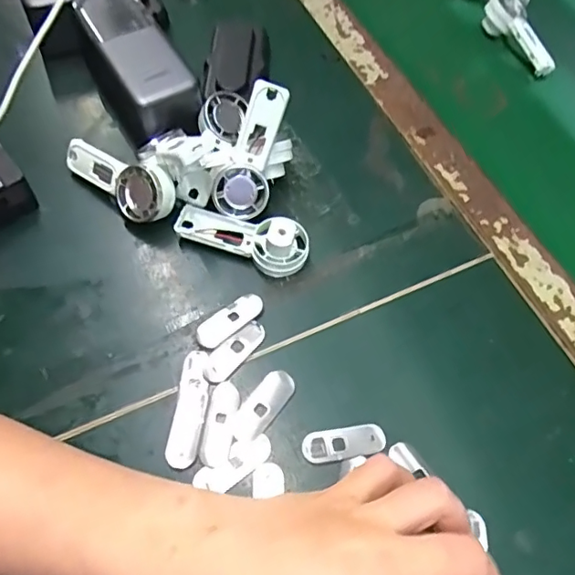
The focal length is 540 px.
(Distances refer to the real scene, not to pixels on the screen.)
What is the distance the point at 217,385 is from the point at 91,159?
192 millimetres

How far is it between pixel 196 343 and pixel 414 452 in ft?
0.499

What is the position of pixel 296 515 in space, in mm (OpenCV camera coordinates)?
(4, 103, 244)

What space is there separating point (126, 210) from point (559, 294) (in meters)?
0.316

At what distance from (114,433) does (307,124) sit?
0.291m

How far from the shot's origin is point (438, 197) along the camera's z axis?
420 millimetres

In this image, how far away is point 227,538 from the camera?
9.17 inches

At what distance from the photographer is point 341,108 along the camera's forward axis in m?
0.462

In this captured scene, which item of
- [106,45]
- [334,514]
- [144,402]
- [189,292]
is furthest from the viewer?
[106,45]

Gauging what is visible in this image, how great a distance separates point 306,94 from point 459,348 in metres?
0.257

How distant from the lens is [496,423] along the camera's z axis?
0.332m

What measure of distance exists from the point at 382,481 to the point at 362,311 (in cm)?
12.7

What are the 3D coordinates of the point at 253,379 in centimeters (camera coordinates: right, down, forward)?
(-2.2, 5.8, 34.1)

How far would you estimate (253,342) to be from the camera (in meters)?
0.355

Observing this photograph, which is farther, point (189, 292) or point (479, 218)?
point (479, 218)

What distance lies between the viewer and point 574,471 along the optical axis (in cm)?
32.4

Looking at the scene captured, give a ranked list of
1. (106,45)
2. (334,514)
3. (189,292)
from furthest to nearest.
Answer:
(106,45) > (189,292) > (334,514)

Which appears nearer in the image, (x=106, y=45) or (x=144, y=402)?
(x=144, y=402)

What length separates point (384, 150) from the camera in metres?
0.438

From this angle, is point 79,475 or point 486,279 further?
point 486,279

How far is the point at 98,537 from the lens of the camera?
0.739 ft

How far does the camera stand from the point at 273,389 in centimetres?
33.8

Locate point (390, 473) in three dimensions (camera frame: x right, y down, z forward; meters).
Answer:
(0.053, 0.095, 0.276)
